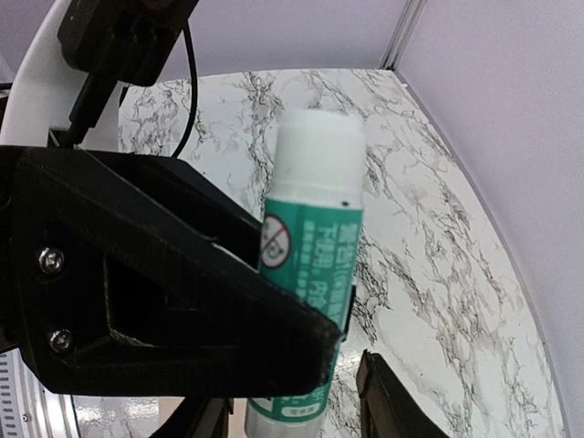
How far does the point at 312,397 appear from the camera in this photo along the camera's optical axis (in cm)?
5.9

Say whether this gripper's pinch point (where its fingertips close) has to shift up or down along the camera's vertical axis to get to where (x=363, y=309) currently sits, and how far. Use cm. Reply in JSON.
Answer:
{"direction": "down", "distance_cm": 6.9}

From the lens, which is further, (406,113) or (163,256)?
(406,113)

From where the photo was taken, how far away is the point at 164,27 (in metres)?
0.083

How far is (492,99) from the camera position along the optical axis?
0.471 metres

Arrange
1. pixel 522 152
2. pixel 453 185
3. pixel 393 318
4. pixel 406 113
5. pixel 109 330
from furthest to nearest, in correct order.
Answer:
pixel 406 113
pixel 453 185
pixel 522 152
pixel 393 318
pixel 109 330

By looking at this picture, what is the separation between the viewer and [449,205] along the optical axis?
0.504 metres

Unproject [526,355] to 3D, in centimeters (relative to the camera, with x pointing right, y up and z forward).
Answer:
(40.4, -23.0, 38.1)

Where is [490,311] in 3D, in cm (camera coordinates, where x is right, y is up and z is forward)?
(32.9, -15.1, 41.4)

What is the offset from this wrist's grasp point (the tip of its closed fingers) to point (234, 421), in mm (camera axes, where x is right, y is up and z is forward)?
(-57, -177, 207)

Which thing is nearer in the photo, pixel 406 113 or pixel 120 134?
pixel 120 134

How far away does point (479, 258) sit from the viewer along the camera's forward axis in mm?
460

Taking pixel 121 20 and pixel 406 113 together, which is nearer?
pixel 121 20

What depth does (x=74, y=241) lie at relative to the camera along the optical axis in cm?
6.3

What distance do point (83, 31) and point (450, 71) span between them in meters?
0.686

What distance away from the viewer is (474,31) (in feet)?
1.511

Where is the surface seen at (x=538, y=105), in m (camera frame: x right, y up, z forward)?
(0.420, 0.184, 0.379)

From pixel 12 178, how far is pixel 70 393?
0.058 m

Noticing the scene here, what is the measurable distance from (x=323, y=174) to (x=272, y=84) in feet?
1.950

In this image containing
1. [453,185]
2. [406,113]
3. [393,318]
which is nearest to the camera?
[393,318]

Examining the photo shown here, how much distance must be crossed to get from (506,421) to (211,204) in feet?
1.752

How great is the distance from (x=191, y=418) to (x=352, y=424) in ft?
1.114

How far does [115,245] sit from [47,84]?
69 mm

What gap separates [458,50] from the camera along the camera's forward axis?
51.5 centimetres

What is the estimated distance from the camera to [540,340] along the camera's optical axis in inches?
15.62

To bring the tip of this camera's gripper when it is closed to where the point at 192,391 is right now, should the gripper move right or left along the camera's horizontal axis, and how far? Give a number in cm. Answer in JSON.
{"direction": "left", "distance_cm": 2.1}

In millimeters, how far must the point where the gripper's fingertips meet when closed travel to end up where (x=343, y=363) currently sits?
297
